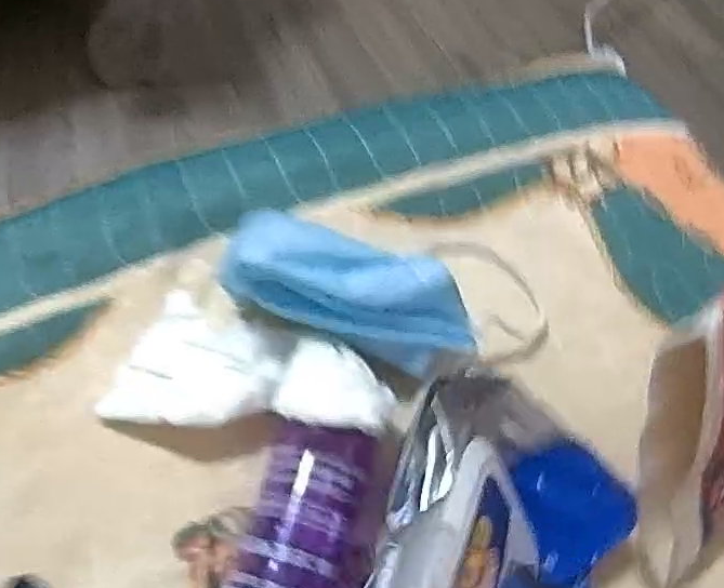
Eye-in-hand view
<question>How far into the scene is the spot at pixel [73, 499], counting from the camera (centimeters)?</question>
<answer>20.3</answer>
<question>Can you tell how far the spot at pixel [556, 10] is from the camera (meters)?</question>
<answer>0.819</answer>
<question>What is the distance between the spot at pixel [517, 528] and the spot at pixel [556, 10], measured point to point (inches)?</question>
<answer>32.4</answer>
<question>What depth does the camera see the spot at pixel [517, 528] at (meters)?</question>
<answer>0.167</answer>
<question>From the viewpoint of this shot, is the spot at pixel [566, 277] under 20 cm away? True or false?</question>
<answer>False</answer>
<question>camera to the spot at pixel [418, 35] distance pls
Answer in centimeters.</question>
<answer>74.3</answer>
